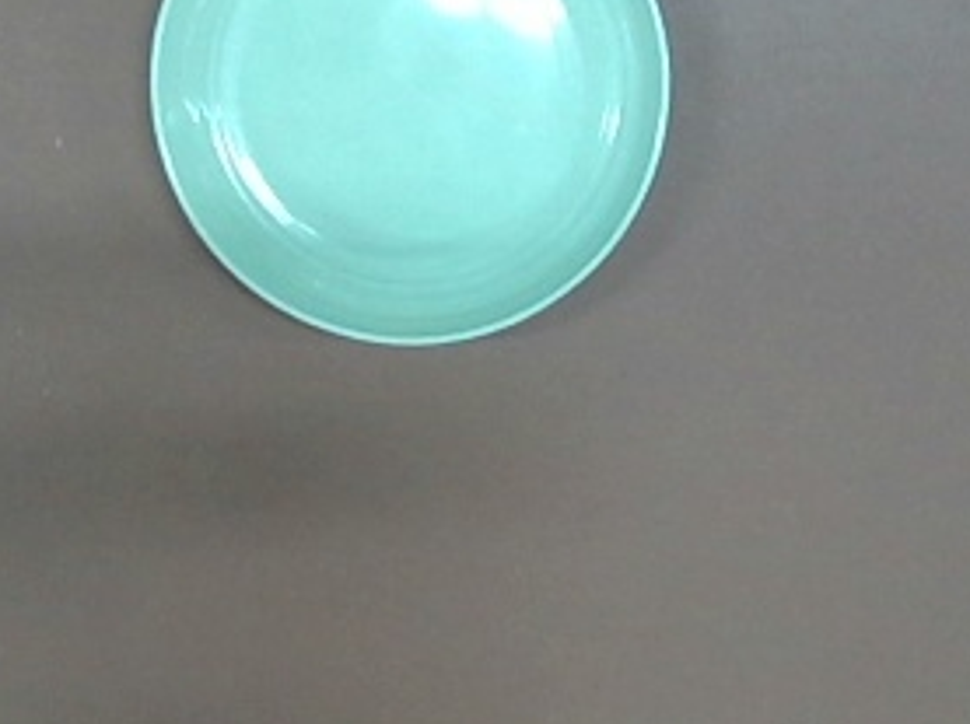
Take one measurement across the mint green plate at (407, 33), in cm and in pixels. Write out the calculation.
True size ≈ 20.0 cm
Opposite edges: (152, 83), (667, 83)
Size in pixels = 667 - 152 = 515 px
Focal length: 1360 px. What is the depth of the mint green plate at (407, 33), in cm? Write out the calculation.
Distance from the camera = focal length · true size / size in pixels = 1360 · 20.0 / 515 = 52.8 cm
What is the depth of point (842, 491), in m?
0.562
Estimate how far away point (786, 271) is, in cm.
54.9
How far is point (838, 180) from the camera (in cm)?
54.3
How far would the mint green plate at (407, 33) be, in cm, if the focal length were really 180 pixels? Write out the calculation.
Distance from the camera = focal length · true size / size in pixels = 180 · 20.0 / 515 = 7.0 cm
